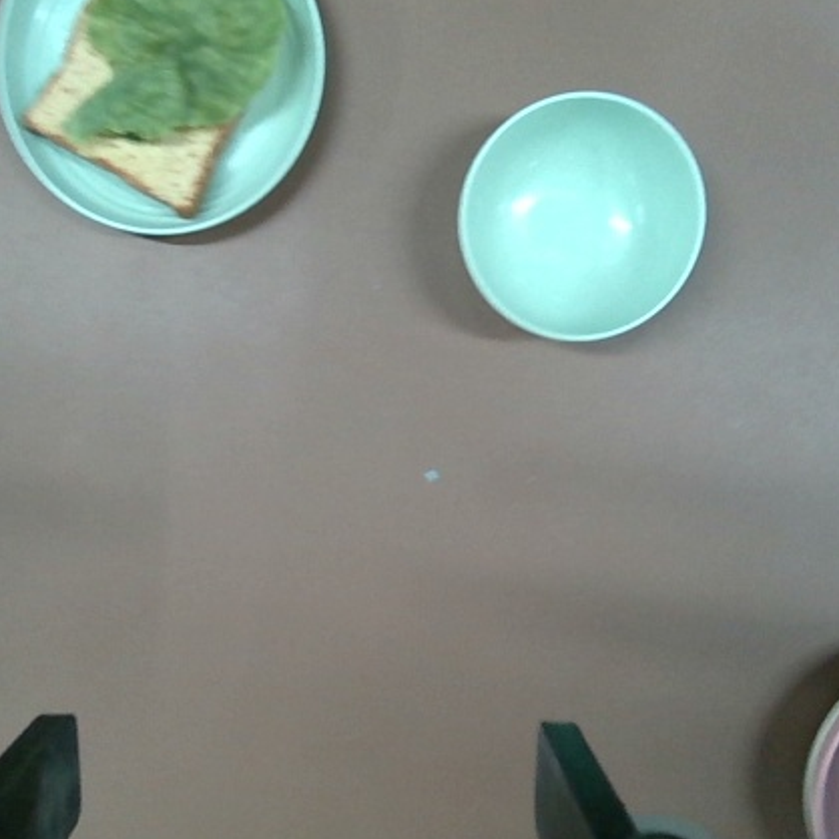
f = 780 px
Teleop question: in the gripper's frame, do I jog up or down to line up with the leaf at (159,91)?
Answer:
To aim directly at the leaf at (159,91), the end effector must shift, in its own frame, up.
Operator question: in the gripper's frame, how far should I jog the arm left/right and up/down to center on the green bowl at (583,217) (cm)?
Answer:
It's 14.7 cm right and 18.9 cm up in the gripper's frame.
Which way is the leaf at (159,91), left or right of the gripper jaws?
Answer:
Left!
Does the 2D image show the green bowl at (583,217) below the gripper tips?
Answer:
No.
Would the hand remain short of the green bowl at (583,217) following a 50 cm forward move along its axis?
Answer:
no
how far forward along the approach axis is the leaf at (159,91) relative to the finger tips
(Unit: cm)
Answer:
31.0 cm ahead.
